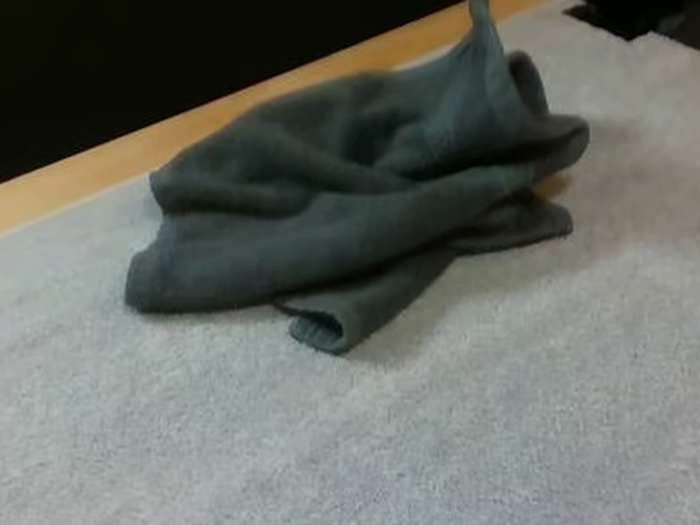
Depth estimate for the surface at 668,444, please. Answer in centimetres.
51.7
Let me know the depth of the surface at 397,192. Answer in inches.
26.1
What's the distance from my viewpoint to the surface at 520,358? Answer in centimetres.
57.1
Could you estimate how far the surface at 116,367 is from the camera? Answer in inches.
23.1
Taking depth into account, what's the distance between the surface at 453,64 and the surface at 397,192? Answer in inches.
3.8
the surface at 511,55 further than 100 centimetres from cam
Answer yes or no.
No.
